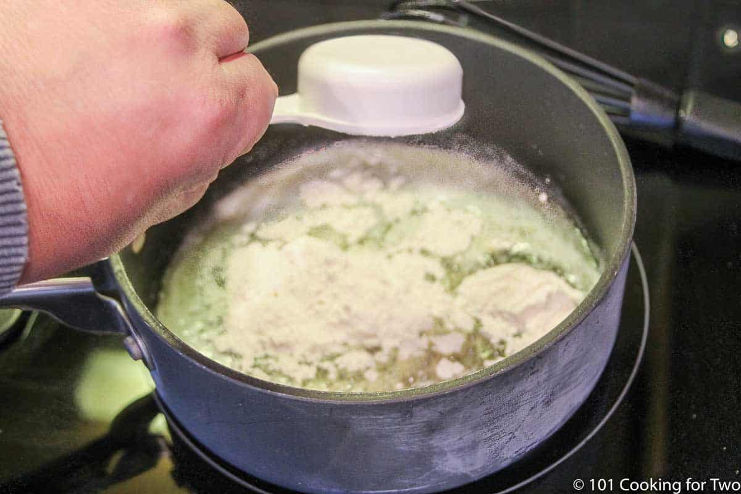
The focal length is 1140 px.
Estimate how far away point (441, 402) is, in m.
0.395
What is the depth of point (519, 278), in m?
0.558
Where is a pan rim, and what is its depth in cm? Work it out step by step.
Position in the image: (483, 372)
Opposite edges: (197, 365), (620, 139)
Apparent size = √((620 - 197)² + (365 - 139)²) = 480 px
True size ≈ 17.5 cm
Depth = focal length × true size / apparent size = 1140 × 17.5 / 480 = 41.6 cm
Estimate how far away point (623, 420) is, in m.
0.494
